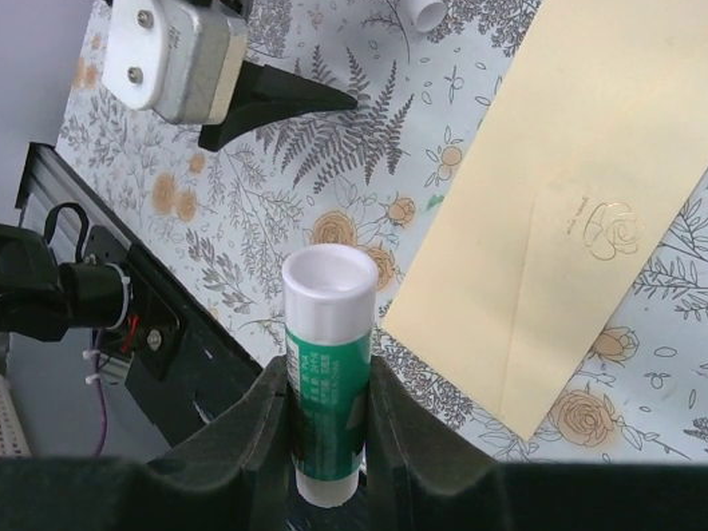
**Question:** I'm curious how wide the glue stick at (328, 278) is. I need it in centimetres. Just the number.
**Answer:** 1.8

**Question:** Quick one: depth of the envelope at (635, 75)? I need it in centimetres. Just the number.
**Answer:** 23.9

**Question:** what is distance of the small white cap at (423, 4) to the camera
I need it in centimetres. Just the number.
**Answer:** 31.5

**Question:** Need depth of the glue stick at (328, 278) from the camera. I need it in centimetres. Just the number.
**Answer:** 10.5

